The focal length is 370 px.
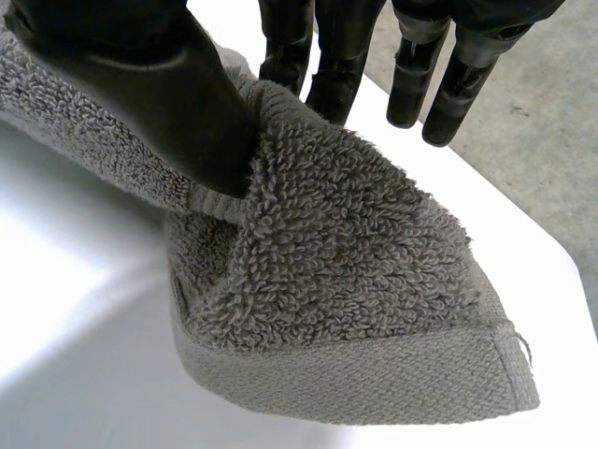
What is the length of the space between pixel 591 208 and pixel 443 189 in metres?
0.262

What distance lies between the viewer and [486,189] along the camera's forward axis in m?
0.594

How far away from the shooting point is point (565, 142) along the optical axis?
0.551 meters

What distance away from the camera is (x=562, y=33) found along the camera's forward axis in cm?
50.3

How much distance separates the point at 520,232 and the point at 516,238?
0.107 ft

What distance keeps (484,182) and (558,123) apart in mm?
130

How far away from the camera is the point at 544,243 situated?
0.575 m

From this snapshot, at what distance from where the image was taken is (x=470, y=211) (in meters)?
0.515

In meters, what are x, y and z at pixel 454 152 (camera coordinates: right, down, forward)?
(0.271, -0.117, 0.625)

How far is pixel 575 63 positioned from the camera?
510 millimetres

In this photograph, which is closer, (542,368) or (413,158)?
(542,368)

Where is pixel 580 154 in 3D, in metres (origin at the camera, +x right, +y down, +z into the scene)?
(0.429, -0.100, 0.549)

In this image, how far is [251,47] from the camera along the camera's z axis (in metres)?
0.503

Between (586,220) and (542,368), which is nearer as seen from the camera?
(542,368)

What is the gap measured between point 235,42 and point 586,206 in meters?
0.583

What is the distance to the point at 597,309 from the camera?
62.6 cm

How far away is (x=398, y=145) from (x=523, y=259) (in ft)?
0.768

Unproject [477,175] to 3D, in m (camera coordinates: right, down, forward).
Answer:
(0.306, -0.077, 0.615)

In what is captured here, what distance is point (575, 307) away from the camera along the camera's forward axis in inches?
19.27

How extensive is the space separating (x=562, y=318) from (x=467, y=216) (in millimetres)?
169
